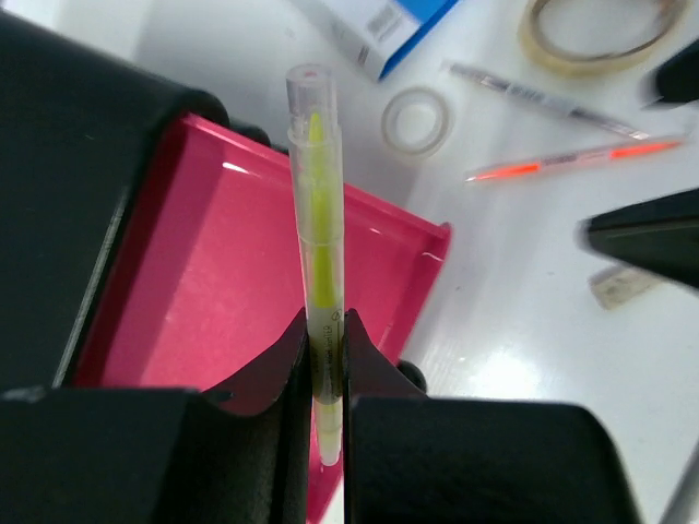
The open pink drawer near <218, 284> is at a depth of 23.3 cm.
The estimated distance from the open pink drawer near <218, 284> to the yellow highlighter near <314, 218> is 16.3 cm.
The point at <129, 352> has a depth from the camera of 23.4 cm.
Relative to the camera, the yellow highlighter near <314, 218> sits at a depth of 8.4 cm.
